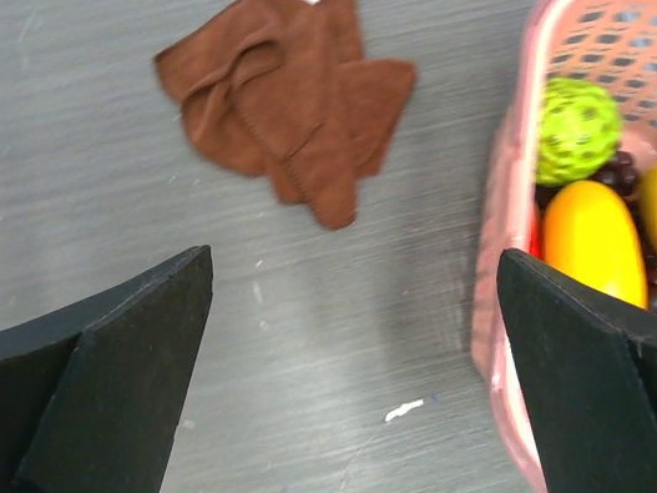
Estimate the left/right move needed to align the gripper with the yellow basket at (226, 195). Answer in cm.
This image doesn't seem to have a yellow basket in it.

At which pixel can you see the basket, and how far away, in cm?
(501, 219), 27.6 cm

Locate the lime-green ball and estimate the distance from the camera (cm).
(579, 130), 32.3 cm

